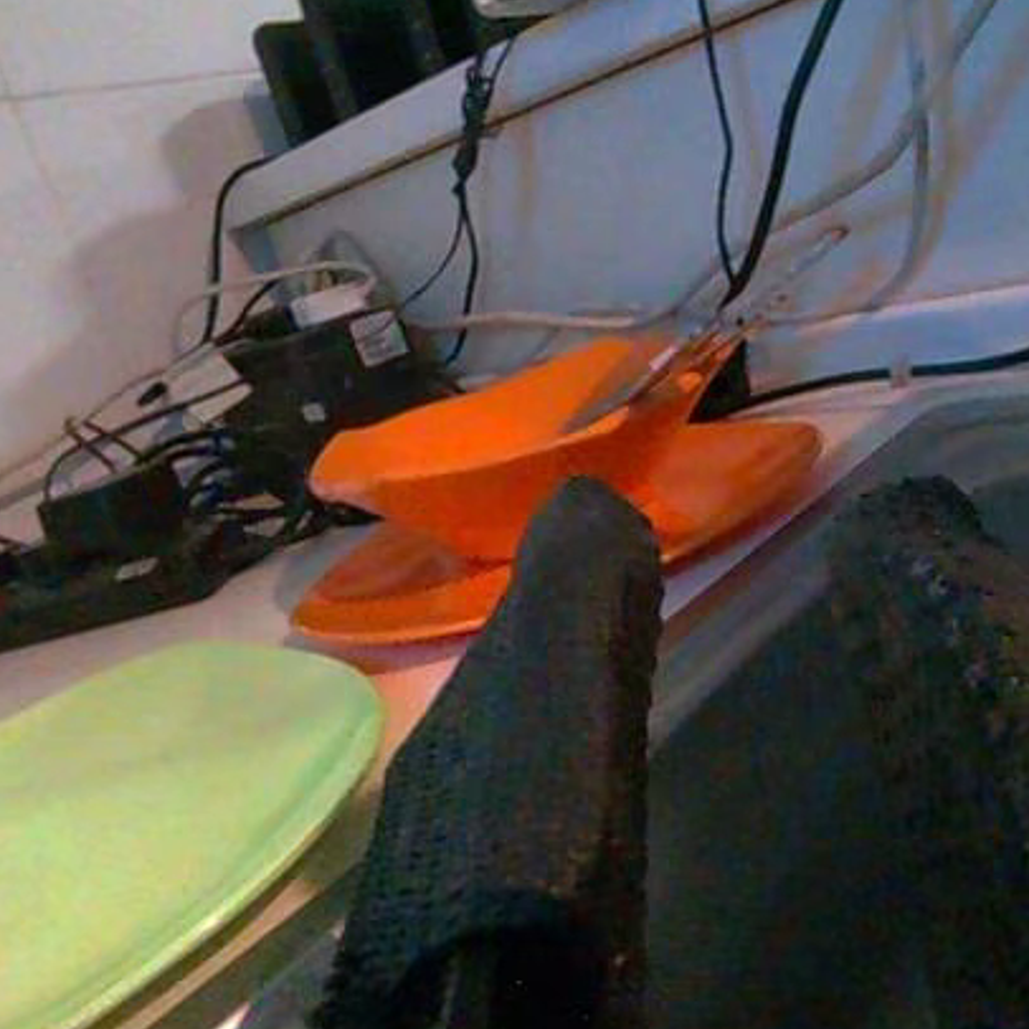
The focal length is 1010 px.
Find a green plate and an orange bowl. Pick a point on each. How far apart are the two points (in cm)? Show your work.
Green plate: at (120, 840), depth: about 29.4 cm
Orange bowl: at (452, 442), depth: about 49.9 cm
Difference in the image plane: about 13.3 cm
Depth difference = 49.9 - 29.4 = 20.5 cm
Total distance = sqrt(difference in the image plane^2 + depth difference^2) = sqrt(13.3^2 + 20.5^2) = 24.4 cm
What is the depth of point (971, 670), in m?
0.07
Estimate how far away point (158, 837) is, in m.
0.29
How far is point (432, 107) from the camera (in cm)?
63.4
